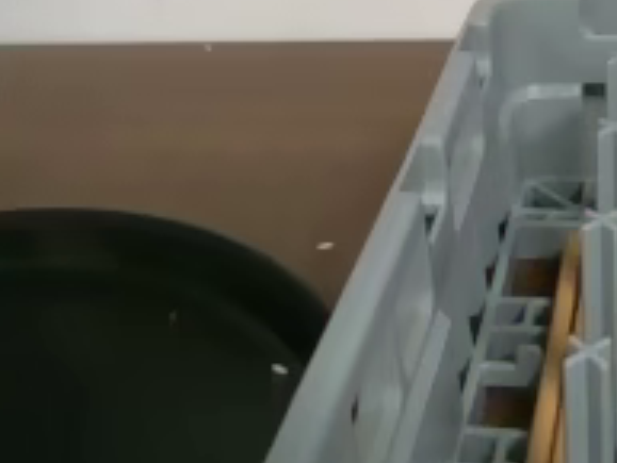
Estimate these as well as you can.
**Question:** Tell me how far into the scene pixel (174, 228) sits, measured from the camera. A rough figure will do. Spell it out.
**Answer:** Forty-five centimetres.

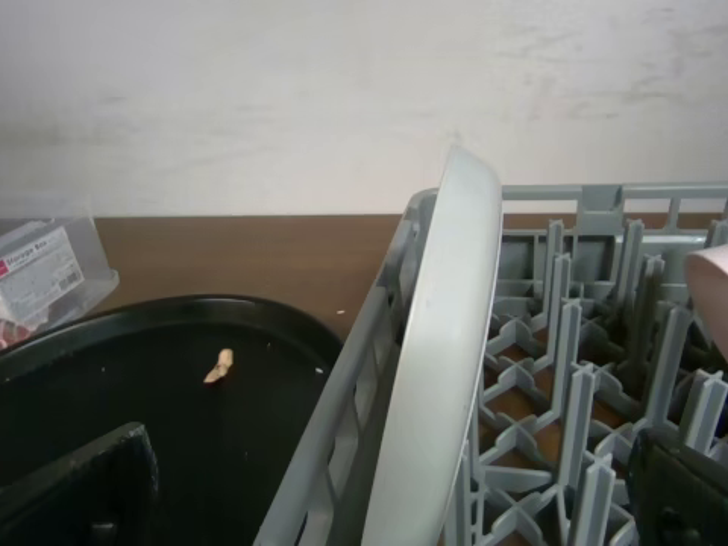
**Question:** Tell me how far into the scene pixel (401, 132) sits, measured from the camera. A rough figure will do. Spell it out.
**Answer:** Fifty-nine centimetres.

